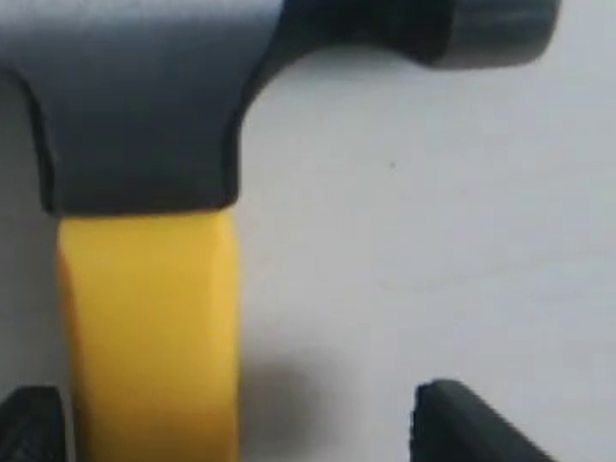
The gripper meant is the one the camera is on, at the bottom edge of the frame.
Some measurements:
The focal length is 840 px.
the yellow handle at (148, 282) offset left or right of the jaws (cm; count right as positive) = -1.3
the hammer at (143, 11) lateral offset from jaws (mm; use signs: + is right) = -12
